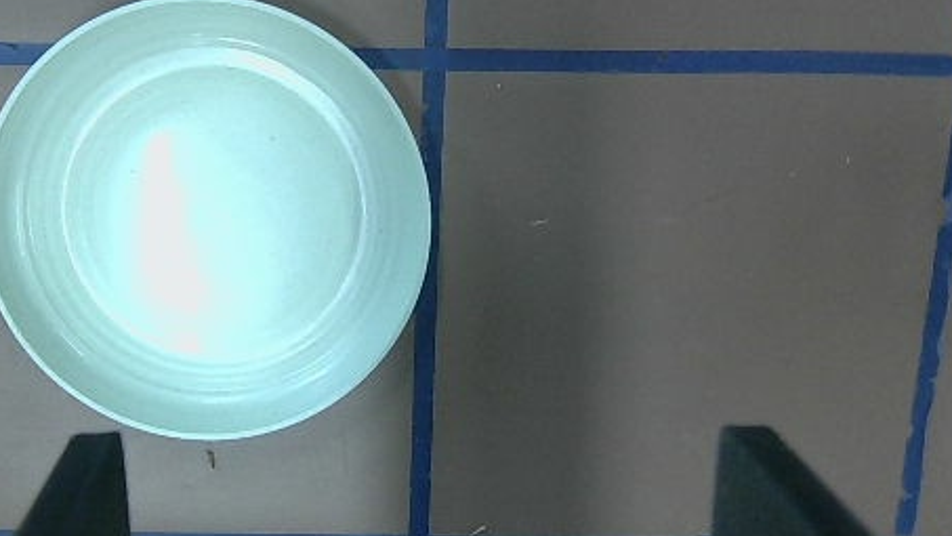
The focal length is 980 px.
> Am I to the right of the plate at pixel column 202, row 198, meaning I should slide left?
Yep
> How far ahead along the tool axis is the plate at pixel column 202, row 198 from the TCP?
Looking down the gripper's axis, the fingertips are behind the plate at pixel column 202, row 198 by 0.286 m.
